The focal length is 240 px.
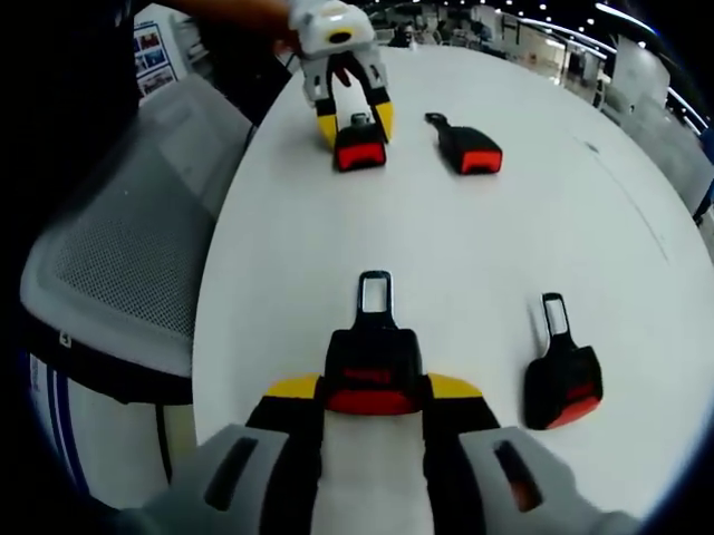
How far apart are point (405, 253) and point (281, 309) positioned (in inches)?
3.82

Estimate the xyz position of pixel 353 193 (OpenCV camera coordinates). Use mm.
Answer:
(-12, -73, 207)

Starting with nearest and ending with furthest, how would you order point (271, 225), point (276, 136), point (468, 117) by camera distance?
point (271, 225), point (468, 117), point (276, 136)

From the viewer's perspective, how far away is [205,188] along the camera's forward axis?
0.26m

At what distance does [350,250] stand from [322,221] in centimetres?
4.1

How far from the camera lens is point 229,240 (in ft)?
0.66

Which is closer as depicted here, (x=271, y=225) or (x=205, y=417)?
(x=205, y=417)

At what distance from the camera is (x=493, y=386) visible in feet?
0.37

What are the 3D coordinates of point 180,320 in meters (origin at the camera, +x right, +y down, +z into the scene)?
(-0.177, 0.046, 0.170)

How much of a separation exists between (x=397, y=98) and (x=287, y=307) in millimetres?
393

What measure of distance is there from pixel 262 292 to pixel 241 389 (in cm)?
7.5

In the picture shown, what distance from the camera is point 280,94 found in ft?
1.58

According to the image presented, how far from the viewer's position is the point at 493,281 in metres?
0.15

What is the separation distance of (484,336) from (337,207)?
0.507 ft

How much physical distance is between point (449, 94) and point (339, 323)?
1.506 ft

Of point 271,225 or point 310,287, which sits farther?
point 271,225

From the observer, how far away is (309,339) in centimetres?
14.5

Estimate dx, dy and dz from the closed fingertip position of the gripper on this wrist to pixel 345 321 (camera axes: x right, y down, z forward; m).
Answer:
(-0.017, -0.030, 0.022)

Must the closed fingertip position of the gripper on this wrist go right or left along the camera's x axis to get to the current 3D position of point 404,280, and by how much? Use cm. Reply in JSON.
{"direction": "right", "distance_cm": 2.2}

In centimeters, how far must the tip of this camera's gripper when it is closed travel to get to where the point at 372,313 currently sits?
4.1

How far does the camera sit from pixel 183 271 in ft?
0.65

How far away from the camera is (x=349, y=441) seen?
11.0cm

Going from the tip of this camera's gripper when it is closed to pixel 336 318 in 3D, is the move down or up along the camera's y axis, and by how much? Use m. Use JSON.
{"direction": "up", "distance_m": 0.032}

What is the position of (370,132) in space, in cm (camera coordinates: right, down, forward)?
(0.5, -14.5, 21.1)

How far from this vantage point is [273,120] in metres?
0.35

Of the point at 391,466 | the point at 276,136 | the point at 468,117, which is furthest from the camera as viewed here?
the point at 276,136

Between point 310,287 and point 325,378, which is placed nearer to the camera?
point 325,378
